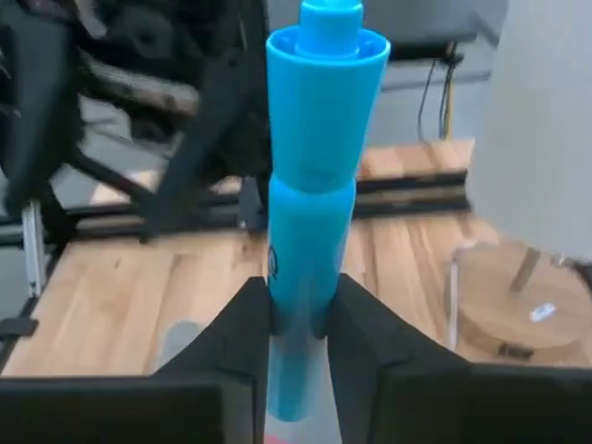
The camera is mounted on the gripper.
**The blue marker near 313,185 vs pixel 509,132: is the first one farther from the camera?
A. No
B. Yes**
A.

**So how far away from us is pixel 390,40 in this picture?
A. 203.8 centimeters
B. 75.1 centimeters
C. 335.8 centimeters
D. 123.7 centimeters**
B.

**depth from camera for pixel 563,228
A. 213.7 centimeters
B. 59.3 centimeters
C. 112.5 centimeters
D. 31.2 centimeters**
D.

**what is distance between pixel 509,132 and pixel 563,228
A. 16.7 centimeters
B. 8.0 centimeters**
B.

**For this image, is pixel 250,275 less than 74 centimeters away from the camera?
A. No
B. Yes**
B.

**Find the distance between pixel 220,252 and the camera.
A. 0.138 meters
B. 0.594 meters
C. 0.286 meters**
B.

